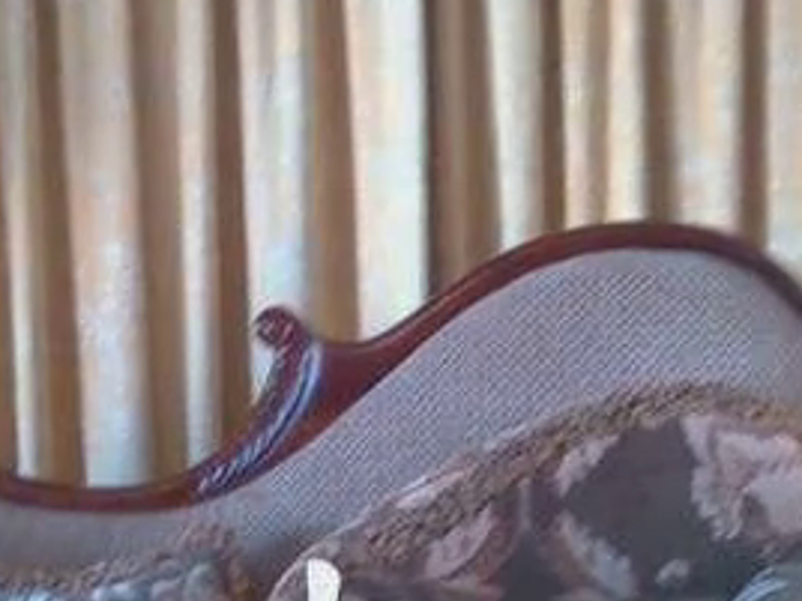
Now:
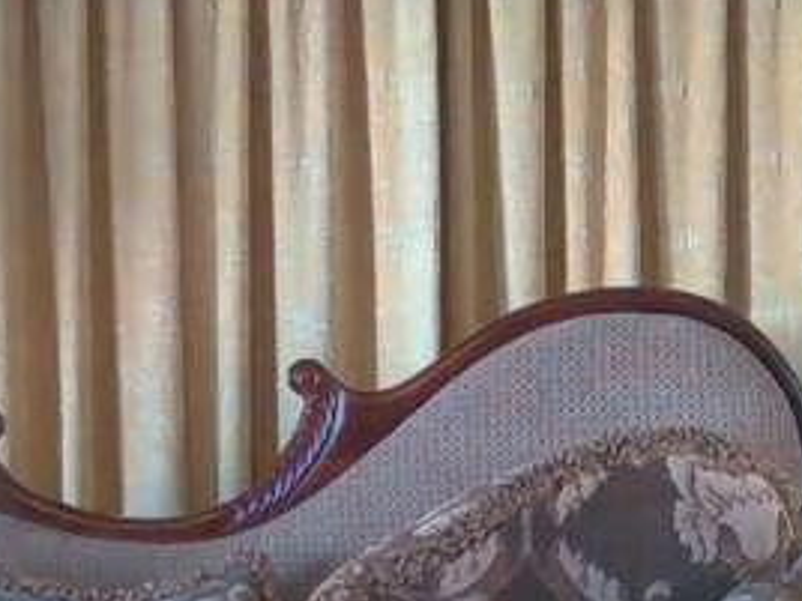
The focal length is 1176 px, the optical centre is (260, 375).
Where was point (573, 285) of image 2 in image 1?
[573, 219]
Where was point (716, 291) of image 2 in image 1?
[731, 222]
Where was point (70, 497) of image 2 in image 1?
[25, 461]
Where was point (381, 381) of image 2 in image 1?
[362, 330]
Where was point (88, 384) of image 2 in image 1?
[43, 335]
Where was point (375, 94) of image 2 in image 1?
[353, 8]
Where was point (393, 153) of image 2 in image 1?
[374, 74]
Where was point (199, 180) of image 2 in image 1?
[159, 108]
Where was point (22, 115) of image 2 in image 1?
out of view
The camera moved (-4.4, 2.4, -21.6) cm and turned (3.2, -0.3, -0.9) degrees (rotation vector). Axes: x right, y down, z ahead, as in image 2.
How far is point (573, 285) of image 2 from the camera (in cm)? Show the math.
Match in image 1: (573, 219)
Lens distortion: small
Without the rotation = (573, 219) rotated by (-3.2, 0.3, 0.9) degrees = (580, 290)
Shift in x = 580 - 573 = 7 px, too small to triangulate
Estimated depth: about 245.2 cm
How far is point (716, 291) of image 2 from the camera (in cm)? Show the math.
Match in image 1: (731, 222)
Lens distortion: small
Without the rotation = (731, 222) rotated by (-3.2, 0.3, 0.9) degrees = (737, 296)
Shift in x = 737 - 716 = 21 px
Pixels from centre = 737 - 260 = 477 px
Depth = (focal length * move right - pixels from centre * move ahead) / shift = (1176 * (-4.4) - 477 * (-21.6)) / 21 = (-5174.4 - (-10303.2)) / 21 = 5128.8 / 21 = 244.2 cm
